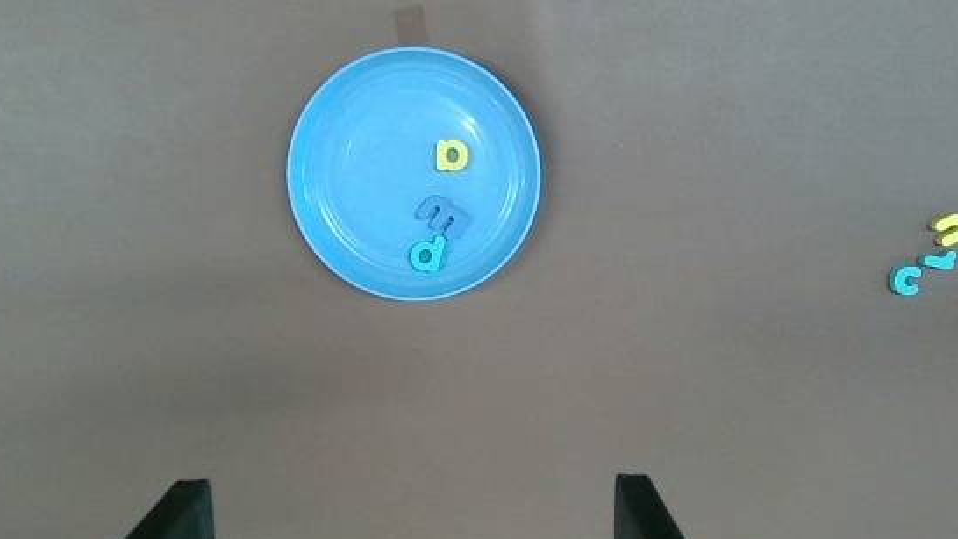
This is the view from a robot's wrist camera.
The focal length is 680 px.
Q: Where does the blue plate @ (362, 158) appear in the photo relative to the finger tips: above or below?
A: above
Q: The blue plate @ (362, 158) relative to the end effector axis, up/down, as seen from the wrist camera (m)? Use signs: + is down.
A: -0.087
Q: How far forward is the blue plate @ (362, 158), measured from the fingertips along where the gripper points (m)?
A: 0.389
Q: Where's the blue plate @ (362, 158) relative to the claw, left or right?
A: left
